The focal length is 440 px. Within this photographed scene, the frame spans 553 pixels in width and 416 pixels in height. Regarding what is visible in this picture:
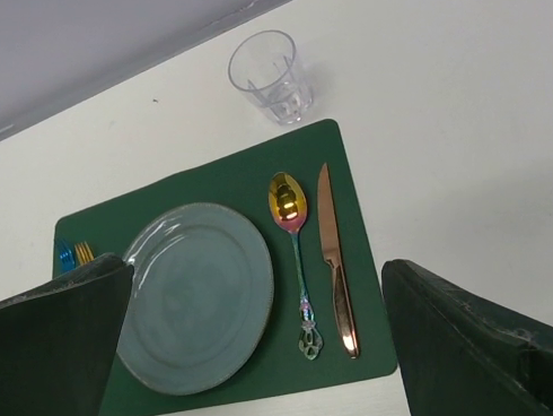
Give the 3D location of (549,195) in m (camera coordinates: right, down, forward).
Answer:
(0.256, -0.012, 0.421)

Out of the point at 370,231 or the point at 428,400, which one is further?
the point at 370,231

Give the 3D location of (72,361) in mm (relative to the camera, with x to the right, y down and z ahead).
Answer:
(-49, 37, 105)

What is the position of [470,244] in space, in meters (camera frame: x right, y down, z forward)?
(0.187, 0.035, 0.431)

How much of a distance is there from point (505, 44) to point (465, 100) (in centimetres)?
7.8

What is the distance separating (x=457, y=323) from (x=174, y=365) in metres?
0.451

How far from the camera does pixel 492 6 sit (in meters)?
0.517

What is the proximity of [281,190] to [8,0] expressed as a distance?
18.63 inches

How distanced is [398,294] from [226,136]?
19.30 inches

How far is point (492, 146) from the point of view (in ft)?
1.503

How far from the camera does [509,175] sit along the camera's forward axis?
1.448ft

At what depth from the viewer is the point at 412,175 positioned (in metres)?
0.478

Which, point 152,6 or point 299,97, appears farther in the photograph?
point 152,6

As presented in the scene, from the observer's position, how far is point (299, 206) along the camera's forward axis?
1.627 ft

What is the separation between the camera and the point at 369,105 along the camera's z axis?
20.89 inches

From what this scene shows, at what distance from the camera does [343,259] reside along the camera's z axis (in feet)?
1.550

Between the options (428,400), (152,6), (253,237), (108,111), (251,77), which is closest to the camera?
(428,400)

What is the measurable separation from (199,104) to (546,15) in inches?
17.19

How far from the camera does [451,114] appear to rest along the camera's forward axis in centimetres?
48.7

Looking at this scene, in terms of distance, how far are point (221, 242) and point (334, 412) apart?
0.727 ft

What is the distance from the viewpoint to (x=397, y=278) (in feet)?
0.441

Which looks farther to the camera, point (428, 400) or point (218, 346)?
point (218, 346)

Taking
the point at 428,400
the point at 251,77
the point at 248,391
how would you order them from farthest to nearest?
the point at 251,77
the point at 248,391
the point at 428,400
